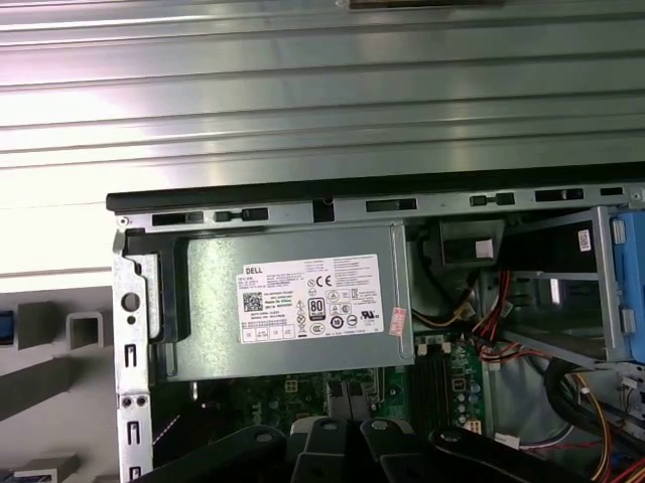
In this image, the depth of the spot at (123, 248) is roughly 20.3 centimeters.
The range from the camera to the motherboard @ (308, 398) is 34.8 centimeters.
From the camera's viewpoint, the closer of the spot at (436, 191) and the spot at (187, 159) is the spot at (436, 191).
The photo places the power supply @ (292, 302) at a depth of 21.6 centimeters.
The depth of the spot at (111, 45) is 38.5 centimeters.
Going straight from the power supply @ (292, 302) to the motherboard @ (308, 398) covers 16.7 centimeters.
Along the optical axis, the spot at (187, 65) lies beyond the spot at (472, 453) by 28.9 centimeters.
